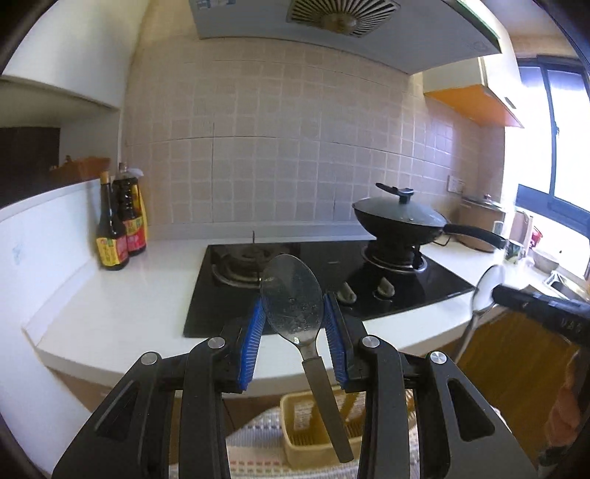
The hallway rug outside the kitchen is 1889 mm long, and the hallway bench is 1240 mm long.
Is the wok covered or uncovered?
The wok is covered with a lid.
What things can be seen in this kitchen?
There is a gas hob, a wok with a lid, dark sauce bottles, a white counter, a range hood, a yellow basket and a spoon-shaped utensil.
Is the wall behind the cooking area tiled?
Yes, the wall behind the cooking area is covered in tiles.
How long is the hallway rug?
The hallway rug is 1889 mm long.
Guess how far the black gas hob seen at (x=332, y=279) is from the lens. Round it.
53 centimeters
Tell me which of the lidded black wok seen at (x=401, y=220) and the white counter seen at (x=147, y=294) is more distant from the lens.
the lidded black wok
